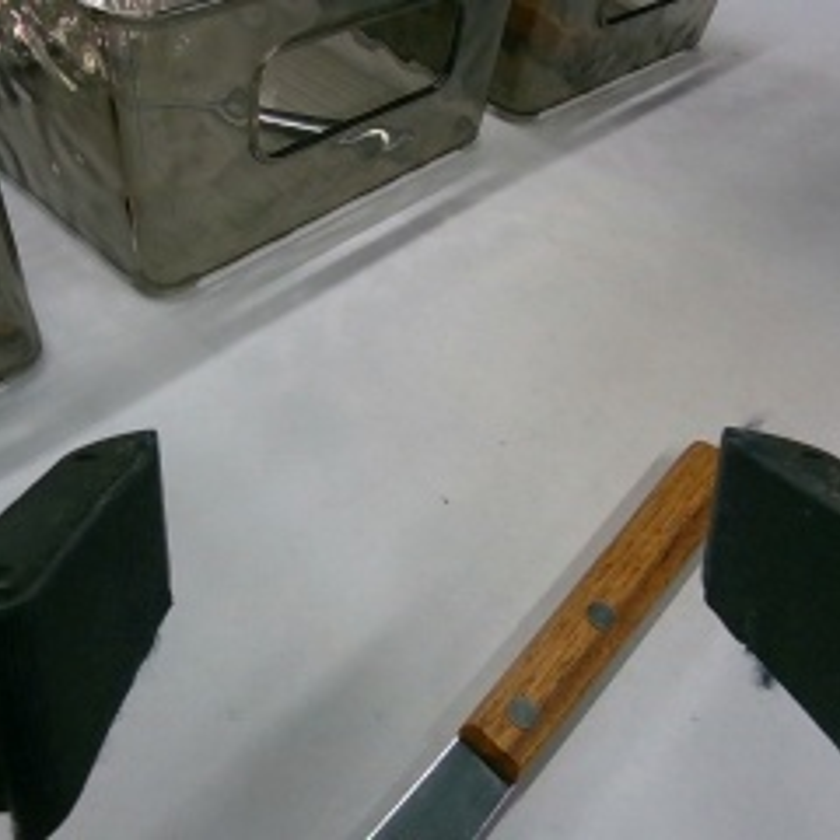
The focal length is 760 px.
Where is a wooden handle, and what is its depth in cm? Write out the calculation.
Location: (603, 614)
Edges: (575, 585), (632, 631)
Span in pixels = √((632 − 575)² + (631 − 585)²) = 73 px
Physical span ≈ 1.4 cm
Distance from the camera = focal length × physical span ÷ span in pixels = 760 × 1.4 ÷ 73 = 14.6 cm
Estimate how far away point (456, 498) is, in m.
0.178
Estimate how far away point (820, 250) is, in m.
0.265
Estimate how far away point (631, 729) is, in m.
0.146
